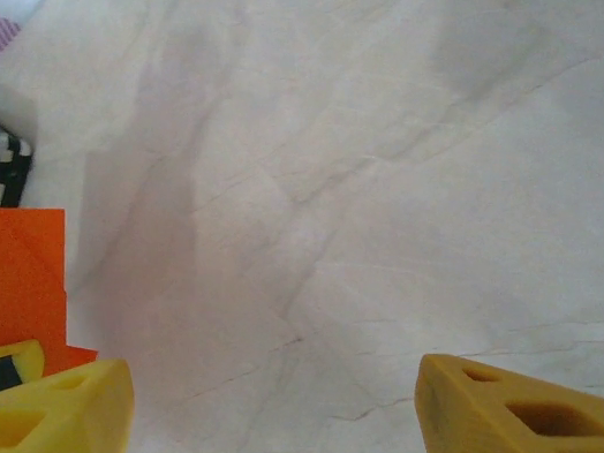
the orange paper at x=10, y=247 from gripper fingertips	239 millimetres
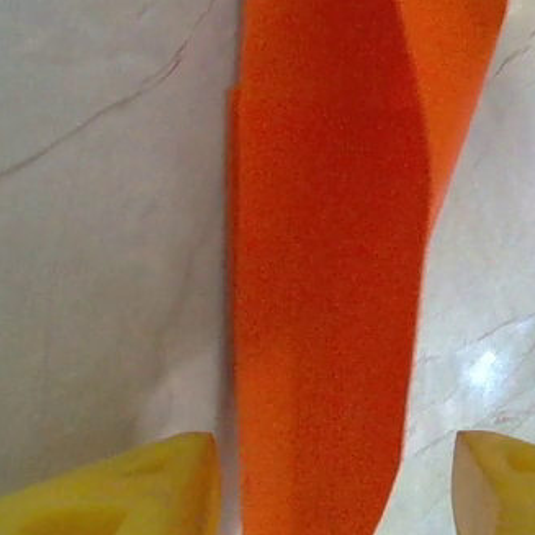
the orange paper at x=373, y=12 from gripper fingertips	73 millimetres
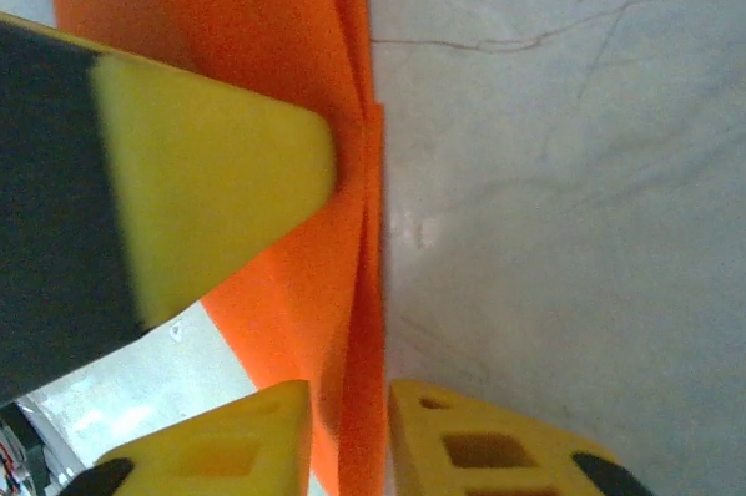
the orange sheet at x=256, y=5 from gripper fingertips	75 millimetres
